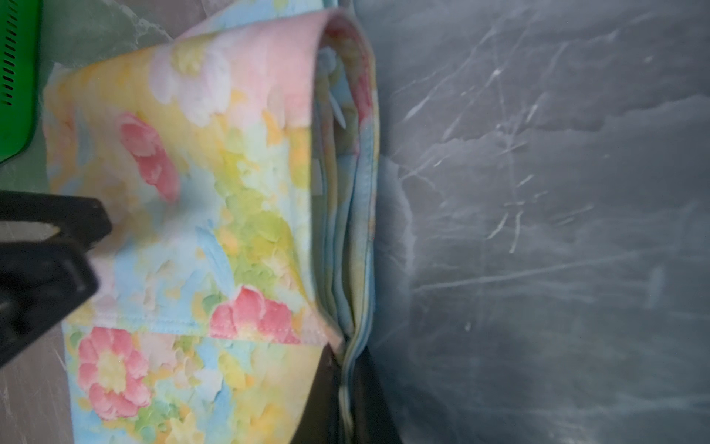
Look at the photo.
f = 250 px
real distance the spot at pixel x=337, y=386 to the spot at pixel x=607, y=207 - 9.6 cm
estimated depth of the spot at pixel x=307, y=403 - 6.7 cm
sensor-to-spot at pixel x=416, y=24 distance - 9.9 cm
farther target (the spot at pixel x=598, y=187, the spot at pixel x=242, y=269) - the spot at pixel x=242, y=269
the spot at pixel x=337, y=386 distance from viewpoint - 8.0 cm
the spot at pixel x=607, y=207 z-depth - 7.3 cm
